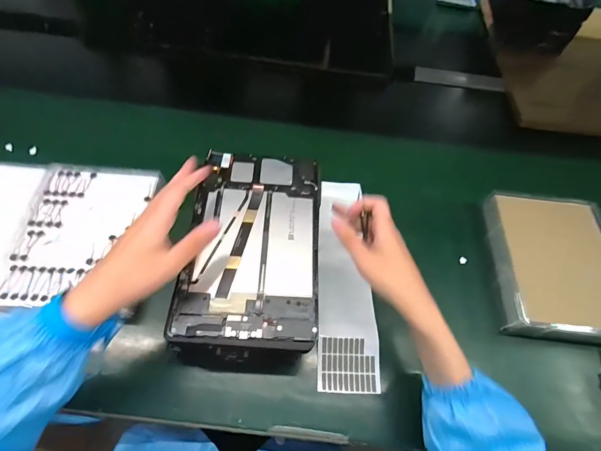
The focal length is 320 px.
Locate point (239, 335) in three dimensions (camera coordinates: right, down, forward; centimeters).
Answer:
(-6.1, 11.1, 32.5)

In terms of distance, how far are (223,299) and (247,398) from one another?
0.452ft

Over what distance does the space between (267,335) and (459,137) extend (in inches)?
30.03

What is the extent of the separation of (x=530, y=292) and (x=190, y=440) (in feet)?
2.024

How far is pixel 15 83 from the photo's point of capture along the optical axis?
0.883 meters

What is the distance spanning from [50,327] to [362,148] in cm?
56.3

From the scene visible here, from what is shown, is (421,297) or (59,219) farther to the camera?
(59,219)

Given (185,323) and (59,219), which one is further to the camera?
(59,219)

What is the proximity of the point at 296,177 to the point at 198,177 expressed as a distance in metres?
0.132

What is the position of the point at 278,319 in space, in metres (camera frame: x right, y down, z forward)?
(-0.023, 0.098, 0.335)

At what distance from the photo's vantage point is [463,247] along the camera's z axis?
515mm

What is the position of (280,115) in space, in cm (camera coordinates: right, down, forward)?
(-5.3, -28.6, 83.7)

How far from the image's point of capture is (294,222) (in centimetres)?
39.9

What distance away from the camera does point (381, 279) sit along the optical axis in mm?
338

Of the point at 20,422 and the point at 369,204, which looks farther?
the point at 369,204

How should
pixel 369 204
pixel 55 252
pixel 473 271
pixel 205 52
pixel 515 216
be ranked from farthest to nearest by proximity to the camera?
pixel 205 52 > pixel 515 216 > pixel 473 271 > pixel 55 252 > pixel 369 204

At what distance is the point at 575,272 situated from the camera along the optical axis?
1.661ft

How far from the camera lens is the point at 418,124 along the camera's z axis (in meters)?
0.910

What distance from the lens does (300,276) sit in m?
0.365

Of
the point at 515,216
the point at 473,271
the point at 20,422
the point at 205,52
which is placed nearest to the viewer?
the point at 20,422

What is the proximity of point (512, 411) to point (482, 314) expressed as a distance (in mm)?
187

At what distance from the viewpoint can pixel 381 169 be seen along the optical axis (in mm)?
651

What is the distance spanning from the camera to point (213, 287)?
1.149 feet
